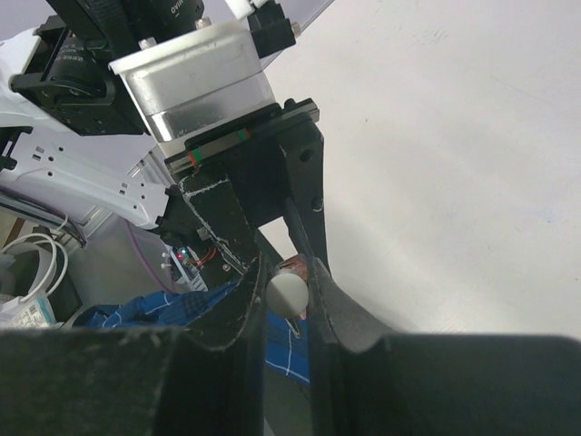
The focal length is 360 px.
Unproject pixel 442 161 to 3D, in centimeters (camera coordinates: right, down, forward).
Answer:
(23.1, -9.4, 54.0)

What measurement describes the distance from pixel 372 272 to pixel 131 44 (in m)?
0.431

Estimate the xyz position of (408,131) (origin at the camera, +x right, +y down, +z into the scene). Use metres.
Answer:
(0.194, -0.151, 0.583)

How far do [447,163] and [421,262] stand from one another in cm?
16.1

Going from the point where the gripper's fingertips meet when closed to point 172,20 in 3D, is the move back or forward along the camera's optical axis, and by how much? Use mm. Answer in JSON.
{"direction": "forward", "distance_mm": 23}

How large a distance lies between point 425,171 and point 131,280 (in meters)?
0.586

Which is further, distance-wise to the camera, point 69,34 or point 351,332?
point 69,34

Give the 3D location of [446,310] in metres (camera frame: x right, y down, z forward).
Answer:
(0.204, 0.115, 0.466)

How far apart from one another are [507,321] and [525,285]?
0.164 ft

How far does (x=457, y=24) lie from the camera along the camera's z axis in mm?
621

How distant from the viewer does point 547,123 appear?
0.498 metres

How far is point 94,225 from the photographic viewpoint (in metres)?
0.812

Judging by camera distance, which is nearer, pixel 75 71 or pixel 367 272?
pixel 75 71

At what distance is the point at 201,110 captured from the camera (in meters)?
0.113

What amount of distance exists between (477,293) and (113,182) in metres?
0.503

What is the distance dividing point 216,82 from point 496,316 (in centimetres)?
46.2

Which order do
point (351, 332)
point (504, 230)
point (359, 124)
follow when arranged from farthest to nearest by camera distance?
point (359, 124)
point (504, 230)
point (351, 332)

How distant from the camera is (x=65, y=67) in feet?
0.742

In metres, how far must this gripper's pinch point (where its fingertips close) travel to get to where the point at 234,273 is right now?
0.473

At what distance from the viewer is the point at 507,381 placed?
3.1 cm

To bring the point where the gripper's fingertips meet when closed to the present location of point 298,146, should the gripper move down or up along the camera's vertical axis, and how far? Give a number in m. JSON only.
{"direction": "up", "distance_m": 0.053}

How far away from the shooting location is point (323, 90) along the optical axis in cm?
69.2

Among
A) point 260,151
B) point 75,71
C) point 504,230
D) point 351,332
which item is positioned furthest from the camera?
point 504,230

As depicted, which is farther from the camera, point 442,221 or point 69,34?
point 442,221

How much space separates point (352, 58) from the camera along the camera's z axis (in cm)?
69.1

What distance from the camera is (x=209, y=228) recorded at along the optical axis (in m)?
0.175

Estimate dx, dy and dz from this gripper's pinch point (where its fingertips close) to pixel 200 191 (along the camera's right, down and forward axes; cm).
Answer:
(-3.9, -3.1, 0.6)
